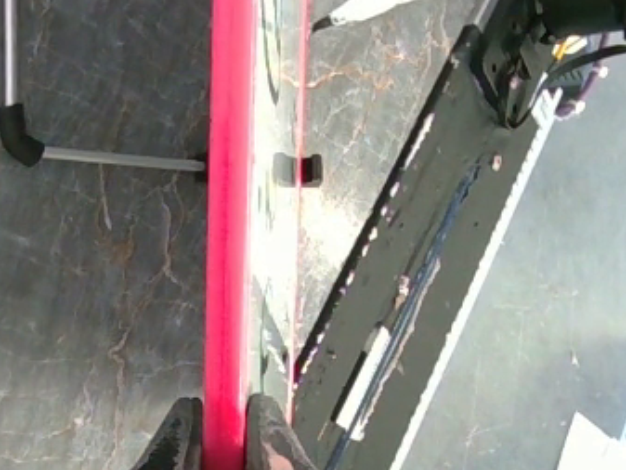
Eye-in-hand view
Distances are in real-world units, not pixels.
Input: Please determine how far apart pixel 561,370 and pixel 314,374 are.
Output: 12.6 in
Input: How far does the camera sit from pixel 561,370?
Output: 27.6 in
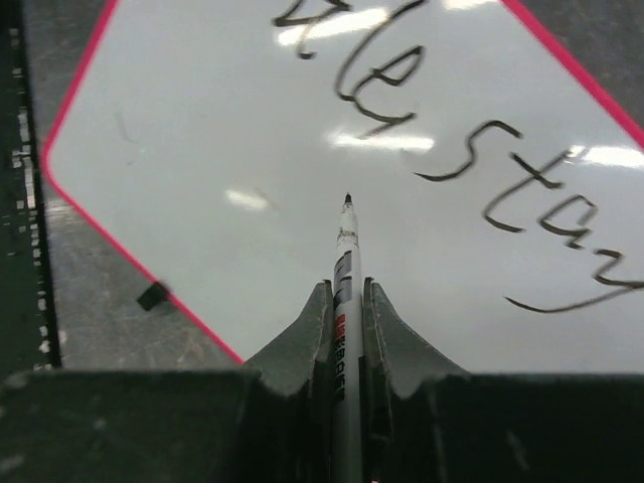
Input: Please determine how far apart pixel 500,138 and pixel 605,305 are.
Output: 4.3 in
Input: How far does the camera sit from pixel 483,141?
Output: 8.9 in
